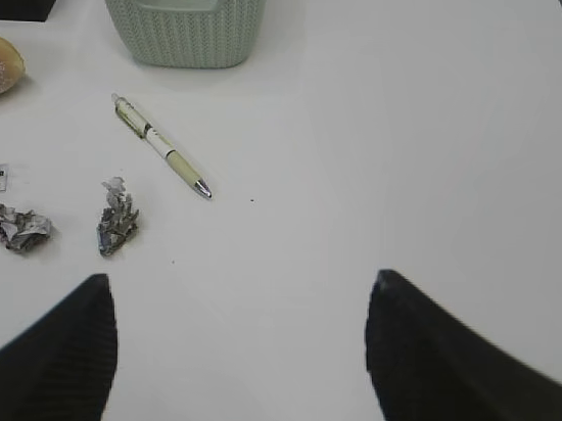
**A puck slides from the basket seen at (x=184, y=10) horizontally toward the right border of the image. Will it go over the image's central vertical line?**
yes

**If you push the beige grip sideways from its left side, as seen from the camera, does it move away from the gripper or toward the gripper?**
toward the gripper

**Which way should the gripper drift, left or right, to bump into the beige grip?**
left

